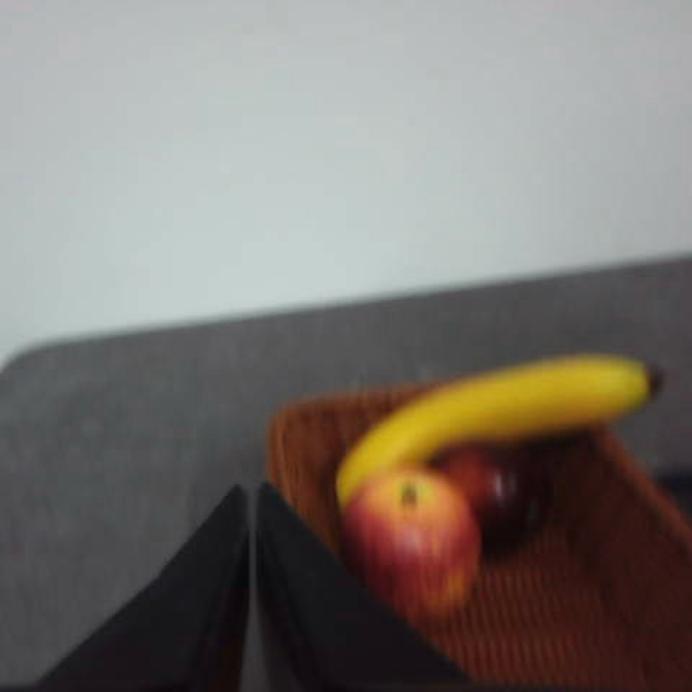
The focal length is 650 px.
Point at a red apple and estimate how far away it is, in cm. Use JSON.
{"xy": [410, 529], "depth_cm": 31.1}
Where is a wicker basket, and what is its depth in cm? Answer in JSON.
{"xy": [596, 606], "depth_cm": 33.8}
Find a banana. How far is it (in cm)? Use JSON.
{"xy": [557, 395], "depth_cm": 37.2}
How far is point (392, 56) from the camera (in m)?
0.643
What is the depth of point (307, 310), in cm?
75.2
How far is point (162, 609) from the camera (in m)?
0.081
